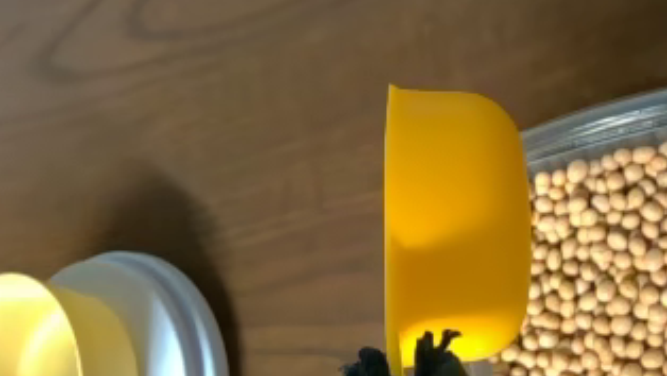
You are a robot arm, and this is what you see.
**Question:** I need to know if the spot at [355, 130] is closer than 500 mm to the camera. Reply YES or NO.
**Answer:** YES

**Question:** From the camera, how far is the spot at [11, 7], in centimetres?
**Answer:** It's roughly 53.9 cm from the lens.

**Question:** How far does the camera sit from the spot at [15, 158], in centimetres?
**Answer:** I'd estimate 51.0 cm.

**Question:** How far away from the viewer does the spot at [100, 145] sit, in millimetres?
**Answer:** The spot at [100, 145] sits about 464 mm away.

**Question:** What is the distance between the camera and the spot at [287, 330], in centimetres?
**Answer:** 36.6 cm from the camera.

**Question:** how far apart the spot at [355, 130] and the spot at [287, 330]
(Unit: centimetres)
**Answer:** 11.0 cm or so.

